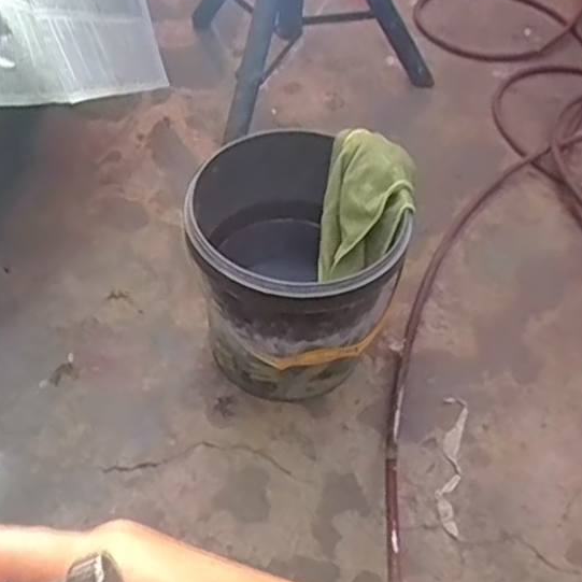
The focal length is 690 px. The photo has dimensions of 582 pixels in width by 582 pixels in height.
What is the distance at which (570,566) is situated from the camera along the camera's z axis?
2.369 ft

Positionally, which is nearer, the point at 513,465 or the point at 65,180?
the point at 513,465

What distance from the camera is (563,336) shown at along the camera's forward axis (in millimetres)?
938

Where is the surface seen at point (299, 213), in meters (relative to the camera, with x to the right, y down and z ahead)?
(0.010, -0.094, 0.832)

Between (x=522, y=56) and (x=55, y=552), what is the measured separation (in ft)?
4.804

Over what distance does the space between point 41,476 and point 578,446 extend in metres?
0.623

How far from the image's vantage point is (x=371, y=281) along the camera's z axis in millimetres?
658

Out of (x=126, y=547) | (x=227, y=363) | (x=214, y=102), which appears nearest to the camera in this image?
(x=126, y=547)

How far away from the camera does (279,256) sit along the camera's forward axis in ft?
2.819

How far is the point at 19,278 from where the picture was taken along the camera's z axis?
3.003ft

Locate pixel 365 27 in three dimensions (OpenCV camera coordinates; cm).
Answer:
(13.7, -48.6, 127.7)

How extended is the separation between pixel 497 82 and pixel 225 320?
2.879ft

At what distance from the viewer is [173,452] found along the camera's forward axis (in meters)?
0.783

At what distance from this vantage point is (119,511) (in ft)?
2.413

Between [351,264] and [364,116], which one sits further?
[364,116]

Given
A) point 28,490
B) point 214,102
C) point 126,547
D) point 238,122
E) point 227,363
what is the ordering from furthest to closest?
point 214,102, point 238,122, point 227,363, point 28,490, point 126,547

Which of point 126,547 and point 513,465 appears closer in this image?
point 126,547

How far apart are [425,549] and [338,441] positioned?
0.501 ft

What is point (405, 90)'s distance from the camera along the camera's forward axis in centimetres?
125.5

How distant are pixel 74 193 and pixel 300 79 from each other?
0.438 meters

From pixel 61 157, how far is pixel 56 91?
13.18 inches

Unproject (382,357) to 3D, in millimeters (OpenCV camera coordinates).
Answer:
(117, 85, 878)

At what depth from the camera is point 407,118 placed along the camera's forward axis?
4.036ft
